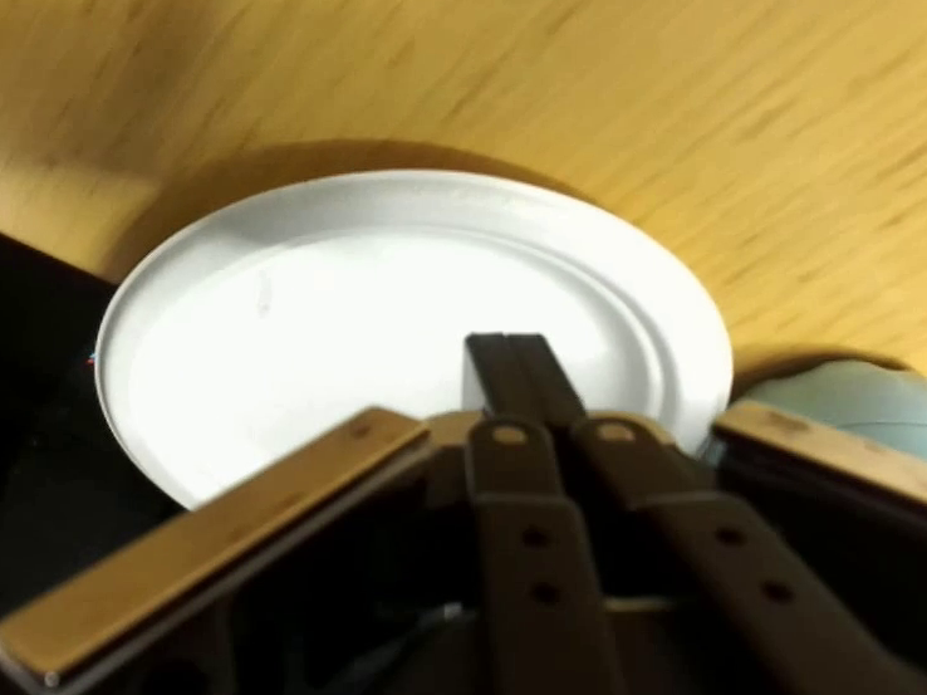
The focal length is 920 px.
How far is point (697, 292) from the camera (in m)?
0.212
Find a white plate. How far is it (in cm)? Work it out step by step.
Location: (295, 314)
Opposite edges: (97, 360), (704, 291)
Apparent size = √((704 − 97)² + (360 − 291)²) = 611 px
Real size ≈ 15.2 cm
Depth = focal length × real size / apparent size = 920 × 15.2 / 611 = 22.9 cm
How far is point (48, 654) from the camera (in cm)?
8.3
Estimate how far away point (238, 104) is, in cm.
19.7
